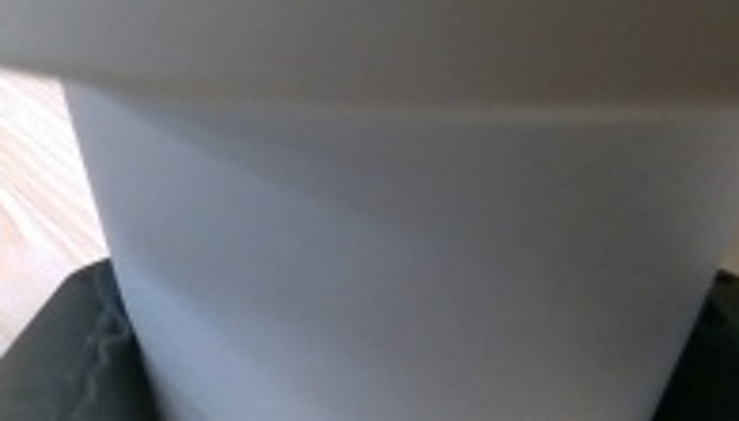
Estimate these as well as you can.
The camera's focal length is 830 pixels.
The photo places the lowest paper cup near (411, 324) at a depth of 6 cm.
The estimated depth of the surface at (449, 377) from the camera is 6 cm.
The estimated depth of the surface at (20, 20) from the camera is 3 cm.
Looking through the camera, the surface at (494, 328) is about 6 cm away.
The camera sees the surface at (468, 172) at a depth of 5 cm.
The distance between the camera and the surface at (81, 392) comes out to 7 cm.
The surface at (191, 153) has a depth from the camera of 5 cm.
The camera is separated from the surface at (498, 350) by 6 cm.
